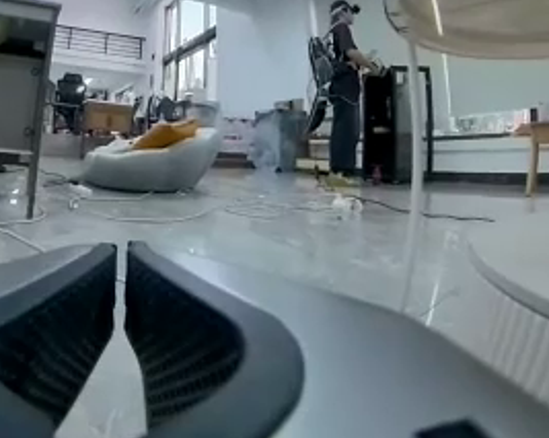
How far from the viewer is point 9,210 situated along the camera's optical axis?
0.851 metres

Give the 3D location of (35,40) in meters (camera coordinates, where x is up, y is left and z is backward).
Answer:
(0.669, 0.909, -0.830)

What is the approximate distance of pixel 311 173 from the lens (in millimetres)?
3963

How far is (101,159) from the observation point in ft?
5.067

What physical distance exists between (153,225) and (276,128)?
10.847 ft

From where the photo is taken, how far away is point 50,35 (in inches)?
27.20

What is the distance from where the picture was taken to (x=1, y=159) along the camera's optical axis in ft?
2.770

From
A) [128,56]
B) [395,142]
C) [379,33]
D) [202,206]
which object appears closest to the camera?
[202,206]

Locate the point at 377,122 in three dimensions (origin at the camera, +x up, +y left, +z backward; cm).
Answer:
(86.6, -104.2, -317.8)

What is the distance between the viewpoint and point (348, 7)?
2569 mm

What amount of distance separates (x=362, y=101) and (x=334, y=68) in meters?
0.666

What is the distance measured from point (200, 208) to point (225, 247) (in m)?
0.542

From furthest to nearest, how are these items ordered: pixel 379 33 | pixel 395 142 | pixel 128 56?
pixel 128 56 → pixel 379 33 → pixel 395 142

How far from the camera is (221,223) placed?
125.0 centimetres

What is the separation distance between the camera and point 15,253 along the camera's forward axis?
23.07 inches

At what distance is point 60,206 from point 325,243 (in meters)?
0.975

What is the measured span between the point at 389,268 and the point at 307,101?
3.891m

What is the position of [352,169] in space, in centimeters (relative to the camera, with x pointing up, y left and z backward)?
(39.4, -67.7, -288.9)

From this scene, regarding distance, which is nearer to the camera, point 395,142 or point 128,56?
point 395,142

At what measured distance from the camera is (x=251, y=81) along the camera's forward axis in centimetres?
506.7

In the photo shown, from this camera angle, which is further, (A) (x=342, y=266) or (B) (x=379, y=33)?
(B) (x=379, y=33)

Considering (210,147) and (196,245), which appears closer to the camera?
(196,245)

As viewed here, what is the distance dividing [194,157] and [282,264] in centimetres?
108.8
